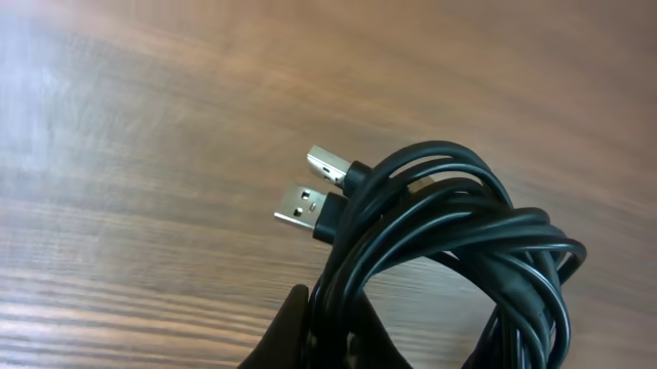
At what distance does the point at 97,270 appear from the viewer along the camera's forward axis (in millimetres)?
168

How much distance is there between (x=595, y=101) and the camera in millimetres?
285

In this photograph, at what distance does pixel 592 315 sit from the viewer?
290 mm

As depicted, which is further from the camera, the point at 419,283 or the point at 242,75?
the point at 419,283

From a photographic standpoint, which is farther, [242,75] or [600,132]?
[600,132]

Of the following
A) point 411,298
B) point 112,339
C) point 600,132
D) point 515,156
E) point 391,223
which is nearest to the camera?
point 391,223

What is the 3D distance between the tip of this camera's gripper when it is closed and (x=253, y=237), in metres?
0.107

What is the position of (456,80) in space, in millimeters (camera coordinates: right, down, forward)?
(91, -75, 237)

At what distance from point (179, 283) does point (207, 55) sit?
0.126m

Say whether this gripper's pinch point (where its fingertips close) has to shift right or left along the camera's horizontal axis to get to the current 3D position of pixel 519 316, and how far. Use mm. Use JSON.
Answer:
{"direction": "right", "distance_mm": 58}

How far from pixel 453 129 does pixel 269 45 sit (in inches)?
5.39

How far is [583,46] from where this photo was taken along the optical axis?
27.8cm

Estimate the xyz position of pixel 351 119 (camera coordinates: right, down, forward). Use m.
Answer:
(0.014, -0.042, 0.211)

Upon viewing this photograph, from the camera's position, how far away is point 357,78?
212 millimetres

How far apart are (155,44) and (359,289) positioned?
0.168 meters

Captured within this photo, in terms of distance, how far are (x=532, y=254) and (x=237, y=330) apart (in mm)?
160

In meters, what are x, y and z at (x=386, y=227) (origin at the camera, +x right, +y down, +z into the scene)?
(0.015, 0.011, 0.087)

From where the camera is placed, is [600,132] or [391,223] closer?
[391,223]

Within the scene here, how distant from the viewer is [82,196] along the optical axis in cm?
16.5

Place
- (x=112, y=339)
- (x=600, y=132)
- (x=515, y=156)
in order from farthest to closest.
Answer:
(x=600, y=132) → (x=515, y=156) → (x=112, y=339)

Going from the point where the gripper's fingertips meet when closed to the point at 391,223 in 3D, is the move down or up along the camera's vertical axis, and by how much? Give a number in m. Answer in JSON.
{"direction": "up", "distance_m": 0.024}

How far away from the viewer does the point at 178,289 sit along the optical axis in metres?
0.180

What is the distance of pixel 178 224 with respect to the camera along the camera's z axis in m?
0.180

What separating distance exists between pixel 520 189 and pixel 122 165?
0.891 ft

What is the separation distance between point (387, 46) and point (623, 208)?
26.9 cm

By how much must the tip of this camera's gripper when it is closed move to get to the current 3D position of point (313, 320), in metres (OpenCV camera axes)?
(-0.003, -0.001, -0.014)

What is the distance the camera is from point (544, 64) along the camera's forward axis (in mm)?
264
